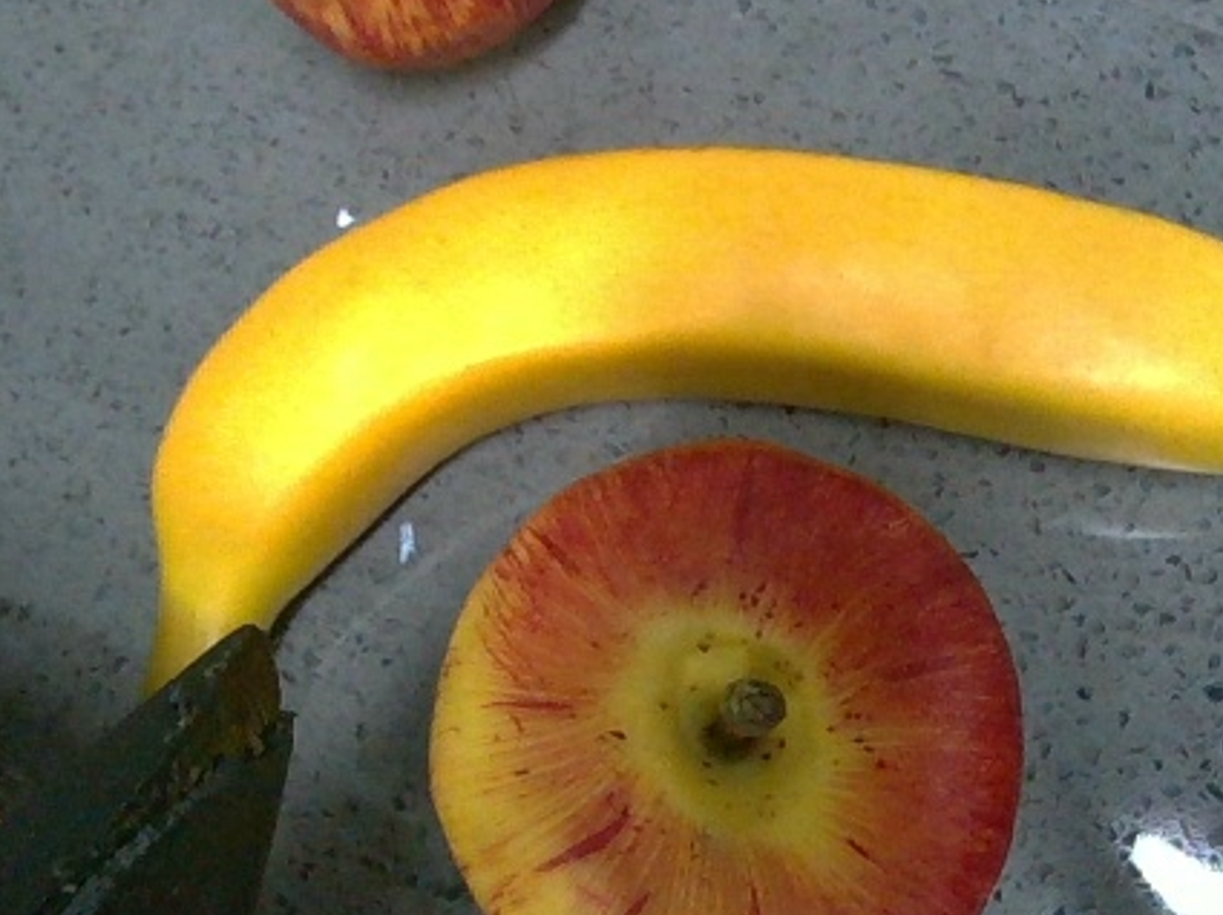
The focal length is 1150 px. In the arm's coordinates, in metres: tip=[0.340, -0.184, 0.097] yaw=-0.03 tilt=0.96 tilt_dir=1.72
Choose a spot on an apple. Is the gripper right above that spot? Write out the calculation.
Apple: pixel (729, 821)
Going straight down, the gripper lands at: (760, 679)
Gap right in the image ≈ -0.004 m
Gap up in the image ≈ -0.014 m
Image right, in the arm's axes = (cos(yaw), sin(yaw)) = (cos(-0.03), sin(-0.03)) = (1.000, -0.030)
Image up, in the arm's axes = (-sin(yaw), cos(yaw)) = (0.030, 1.000)
Move = gap right × image right + gap up × image up = -0.004 × (1.000, -0.030) + (-0.014) × (0.030, 1.000) = (-0.004, -0.014) m
Goal = tip + move = (0.340, -0.184) + (-0.004, -0.014) = (0.336, -0.198) m
Length of the move = √((-0.004)² + (-0.014)²) = 0.015 m
Lined up (within 0.02 m)? 0.015 < 0.02, so yes
